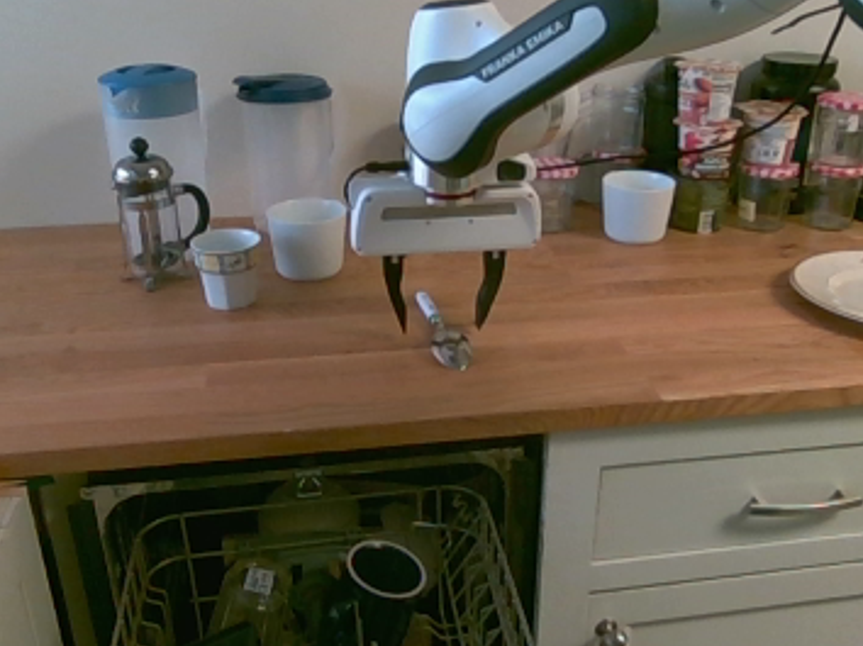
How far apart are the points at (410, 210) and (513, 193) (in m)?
0.106
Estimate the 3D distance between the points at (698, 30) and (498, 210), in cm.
34.1
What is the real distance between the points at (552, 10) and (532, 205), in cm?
29.8
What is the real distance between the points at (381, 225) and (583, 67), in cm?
32.7
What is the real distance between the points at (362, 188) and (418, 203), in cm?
5.9
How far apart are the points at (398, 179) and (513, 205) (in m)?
0.123
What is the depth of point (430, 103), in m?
0.809
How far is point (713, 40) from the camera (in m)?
0.726
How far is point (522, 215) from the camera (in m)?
1.015
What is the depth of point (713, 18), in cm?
69.9
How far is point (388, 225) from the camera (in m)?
0.998
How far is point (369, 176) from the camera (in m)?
0.986
